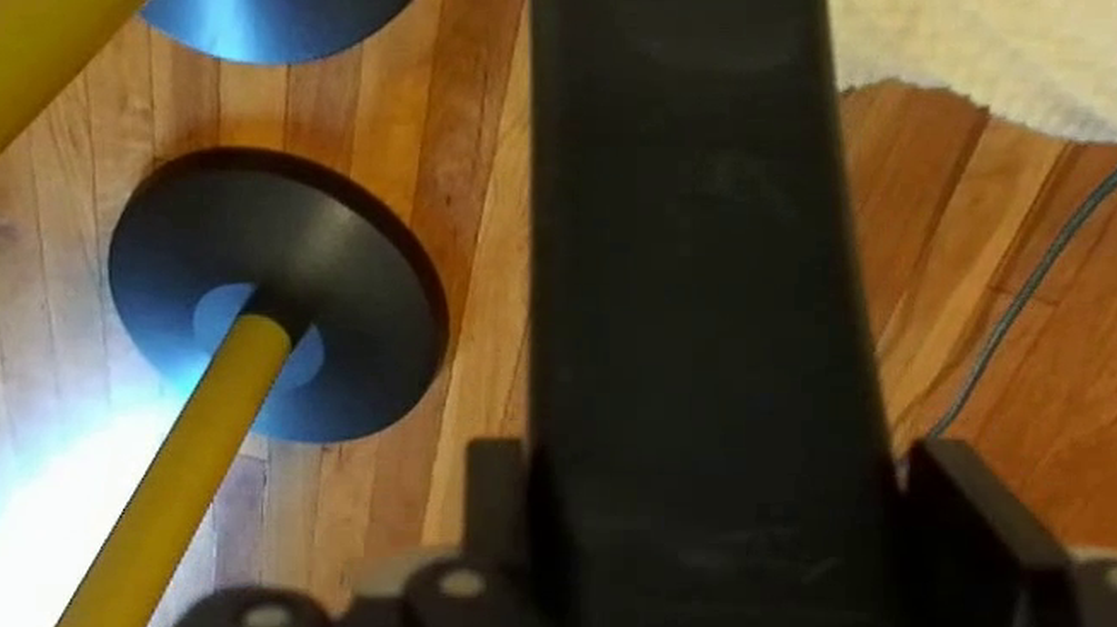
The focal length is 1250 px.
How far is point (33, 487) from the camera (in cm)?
162.4
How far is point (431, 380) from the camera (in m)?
1.271
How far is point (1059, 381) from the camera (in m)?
1.142
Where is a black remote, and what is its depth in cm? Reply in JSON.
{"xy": [704, 243], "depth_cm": 17.3}
